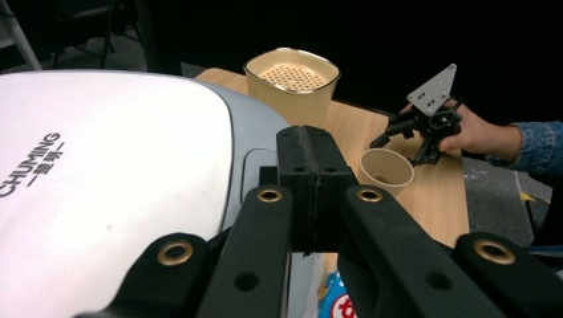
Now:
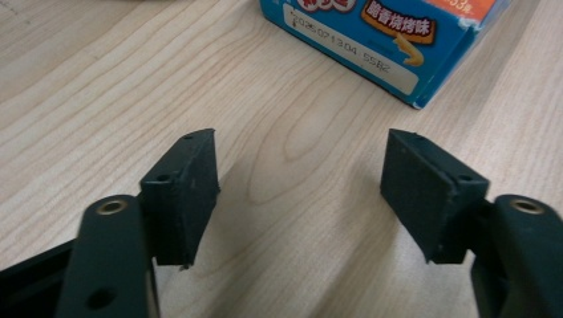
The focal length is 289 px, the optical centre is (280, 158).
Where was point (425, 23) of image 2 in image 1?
out of view
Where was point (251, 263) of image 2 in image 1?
out of view
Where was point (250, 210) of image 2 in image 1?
out of view
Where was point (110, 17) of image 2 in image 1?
out of view
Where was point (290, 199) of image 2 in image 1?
out of view
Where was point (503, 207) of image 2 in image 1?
on the gripper
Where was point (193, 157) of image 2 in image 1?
on the gripper
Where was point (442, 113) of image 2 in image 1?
out of view
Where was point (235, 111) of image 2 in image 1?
out of view
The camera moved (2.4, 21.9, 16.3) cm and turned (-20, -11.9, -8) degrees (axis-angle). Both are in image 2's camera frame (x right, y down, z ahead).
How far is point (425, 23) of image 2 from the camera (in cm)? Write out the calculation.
Same point in image 1: out of view, so can't triangulate
Estimated depth ≈ 9.2 cm
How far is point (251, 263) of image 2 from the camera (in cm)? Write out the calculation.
Same point in image 1: out of view, so can't triangulate
Estimated depth ≈ 9.4 cm
